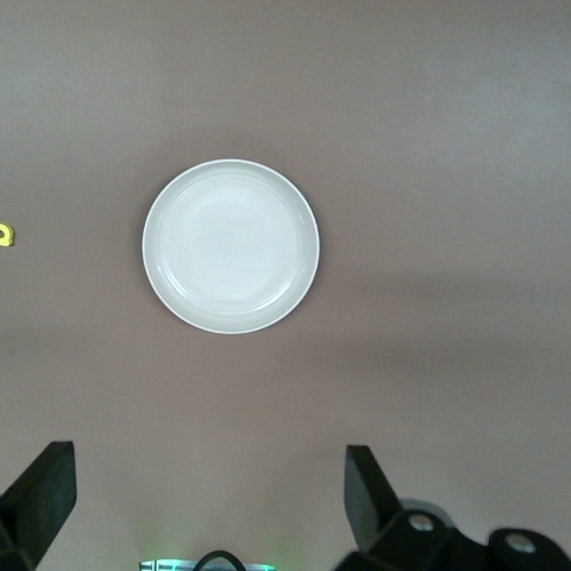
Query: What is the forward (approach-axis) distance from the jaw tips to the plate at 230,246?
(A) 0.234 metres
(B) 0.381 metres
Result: B
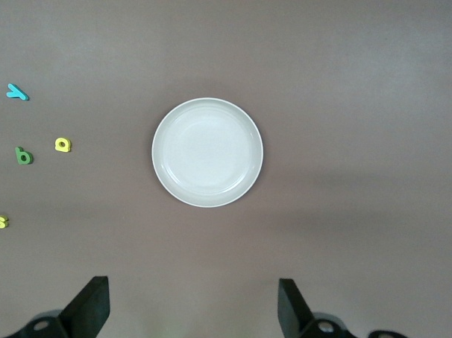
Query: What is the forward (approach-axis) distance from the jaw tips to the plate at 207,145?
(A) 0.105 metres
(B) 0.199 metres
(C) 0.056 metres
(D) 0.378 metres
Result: D
